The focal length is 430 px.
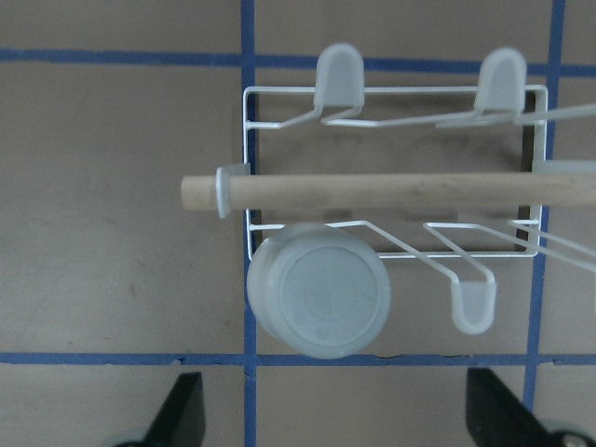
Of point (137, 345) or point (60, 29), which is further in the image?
point (137, 345)

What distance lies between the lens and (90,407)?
435mm

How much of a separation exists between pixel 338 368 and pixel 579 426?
265 mm

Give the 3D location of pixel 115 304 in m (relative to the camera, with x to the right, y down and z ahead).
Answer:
(-0.176, 0.078, 0.415)

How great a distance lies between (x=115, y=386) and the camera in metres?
0.431

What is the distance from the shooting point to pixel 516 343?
0.433 m

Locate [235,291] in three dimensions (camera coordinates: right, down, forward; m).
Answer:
(-0.062, 0.066, 0.418)

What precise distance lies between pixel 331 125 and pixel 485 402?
29.5 centimetres

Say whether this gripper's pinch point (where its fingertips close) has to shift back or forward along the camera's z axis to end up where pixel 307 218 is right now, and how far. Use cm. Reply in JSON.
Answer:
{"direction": "forward", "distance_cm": 24.5}

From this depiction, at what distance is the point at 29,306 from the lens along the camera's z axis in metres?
0.412

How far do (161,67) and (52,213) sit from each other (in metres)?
0.167

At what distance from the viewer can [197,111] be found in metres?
0.386

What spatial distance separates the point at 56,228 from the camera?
0.399 metres

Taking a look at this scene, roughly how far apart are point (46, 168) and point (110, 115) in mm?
77

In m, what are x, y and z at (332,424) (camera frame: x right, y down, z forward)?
(0.034, 0.207, 0.446)

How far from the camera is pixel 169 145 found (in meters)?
0.390

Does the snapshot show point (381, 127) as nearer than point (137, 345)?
Yes

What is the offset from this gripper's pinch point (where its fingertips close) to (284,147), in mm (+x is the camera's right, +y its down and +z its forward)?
(-26, -126, 231)

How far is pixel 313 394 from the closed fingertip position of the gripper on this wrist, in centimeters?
30.2

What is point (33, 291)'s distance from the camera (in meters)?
0.409

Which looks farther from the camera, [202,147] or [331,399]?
[331,399]

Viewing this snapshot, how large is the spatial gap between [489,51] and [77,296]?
438mm

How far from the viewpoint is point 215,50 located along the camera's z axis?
0.377 meters

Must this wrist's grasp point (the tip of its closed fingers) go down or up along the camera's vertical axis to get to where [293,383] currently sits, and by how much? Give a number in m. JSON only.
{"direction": "down", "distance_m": 0.103}

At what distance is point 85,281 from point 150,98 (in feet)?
0.598
